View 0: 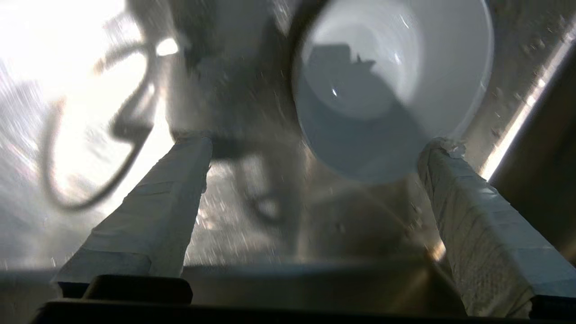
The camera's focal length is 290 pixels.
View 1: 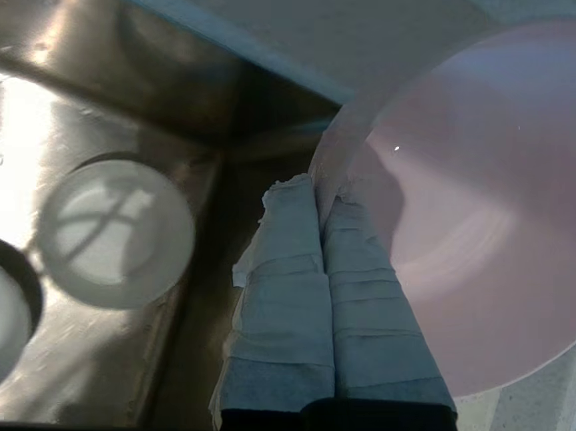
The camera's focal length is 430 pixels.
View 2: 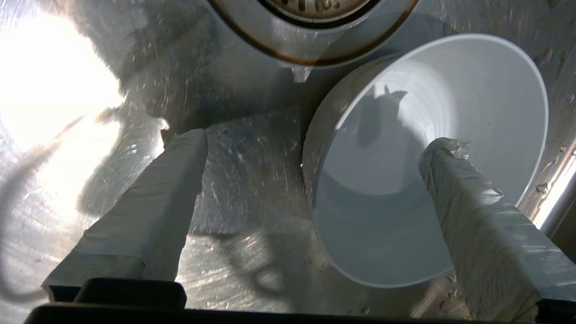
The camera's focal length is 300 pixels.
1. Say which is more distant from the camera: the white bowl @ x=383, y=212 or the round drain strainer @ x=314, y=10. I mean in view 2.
the white bowl
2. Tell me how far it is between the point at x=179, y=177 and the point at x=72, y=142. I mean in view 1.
9.9 centimetres
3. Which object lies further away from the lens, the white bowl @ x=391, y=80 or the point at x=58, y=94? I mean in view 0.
the white bowl @ x=391, y=80
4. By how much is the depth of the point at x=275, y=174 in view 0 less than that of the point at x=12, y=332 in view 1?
13.7 centimetres
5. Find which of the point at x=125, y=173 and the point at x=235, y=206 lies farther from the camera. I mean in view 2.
the point at x=235, y=206
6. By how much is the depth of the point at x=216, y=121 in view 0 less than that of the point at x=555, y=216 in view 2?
4.3 centimetres
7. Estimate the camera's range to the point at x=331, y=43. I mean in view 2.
14.3 centimetres
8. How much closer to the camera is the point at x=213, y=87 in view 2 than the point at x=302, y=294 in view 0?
11.0 centimetres
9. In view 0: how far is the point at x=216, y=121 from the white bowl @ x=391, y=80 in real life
12.5 centimetres
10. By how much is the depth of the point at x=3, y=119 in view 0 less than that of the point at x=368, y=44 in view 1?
10.9 centimetres
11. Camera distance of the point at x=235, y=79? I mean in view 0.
17.8 centimetres
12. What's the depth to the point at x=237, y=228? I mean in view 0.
22.2 centimetres
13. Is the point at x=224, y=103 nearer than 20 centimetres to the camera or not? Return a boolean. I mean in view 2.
true
